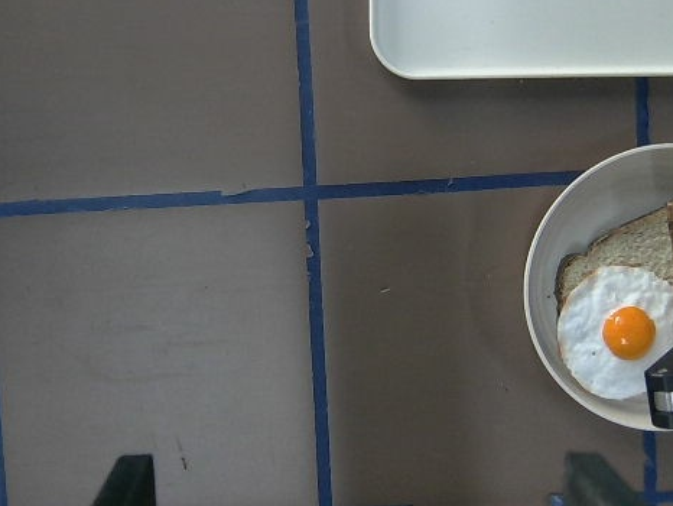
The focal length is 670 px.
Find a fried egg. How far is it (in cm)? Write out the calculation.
Pixel: (617, 323)
Opposite edges: (579, 380), (655, 275)
Size in pixels = √((655 - 579)² + (380 - 275)²) = 130 px
Real size ≈ 8.9 cm
Distance from the camera = focal length · real size / size in pixels = 670 · 8.9 / 130 = 45.9 cm
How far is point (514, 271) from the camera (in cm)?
48.8
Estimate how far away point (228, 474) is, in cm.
49.7
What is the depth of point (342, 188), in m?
0.49
